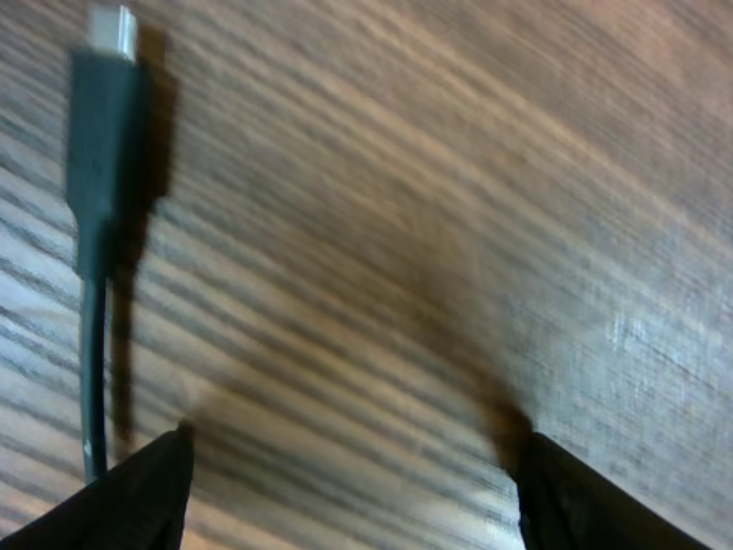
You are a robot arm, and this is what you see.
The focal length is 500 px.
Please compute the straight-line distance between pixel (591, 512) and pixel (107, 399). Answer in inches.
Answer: ~3.3 inches
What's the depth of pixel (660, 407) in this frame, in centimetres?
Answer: ~9.4 centimetres
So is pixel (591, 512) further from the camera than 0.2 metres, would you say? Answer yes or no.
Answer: no
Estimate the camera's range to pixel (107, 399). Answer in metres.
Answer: ~0.093 metres
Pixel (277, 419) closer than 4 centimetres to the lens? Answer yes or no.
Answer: no
